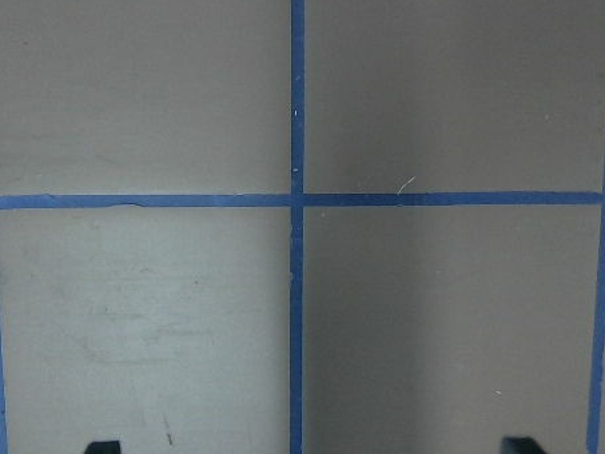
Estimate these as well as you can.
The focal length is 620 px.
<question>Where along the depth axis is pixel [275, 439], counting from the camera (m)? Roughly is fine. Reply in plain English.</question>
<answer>Measured from the camera, pixel [275, 439] is 0.50 m away.</answer>
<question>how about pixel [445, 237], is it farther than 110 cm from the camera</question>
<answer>no</answer>
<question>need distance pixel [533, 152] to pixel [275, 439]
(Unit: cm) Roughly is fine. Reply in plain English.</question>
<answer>Pixel [533, 152] and pixel [275, 439] are 30 cm apart.</answer>
